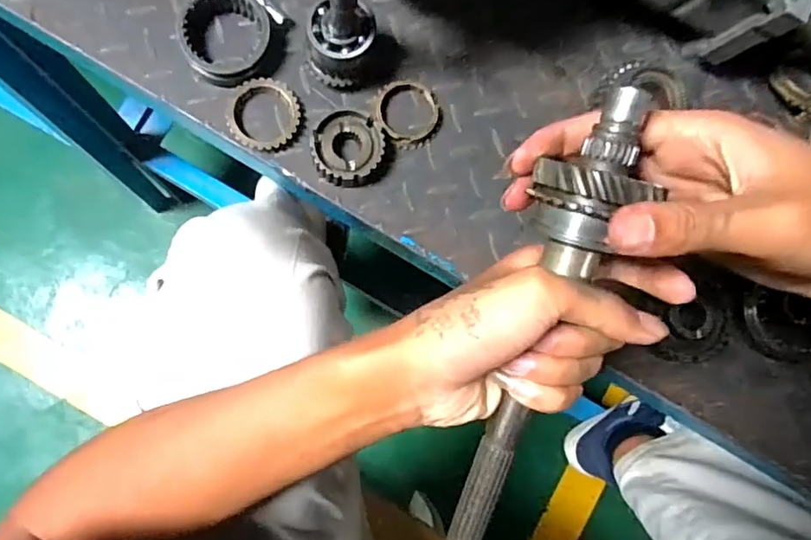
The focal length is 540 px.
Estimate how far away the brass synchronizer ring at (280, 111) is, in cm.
42.8
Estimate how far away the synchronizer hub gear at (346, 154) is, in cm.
42.8
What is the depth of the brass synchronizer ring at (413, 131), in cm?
43.7
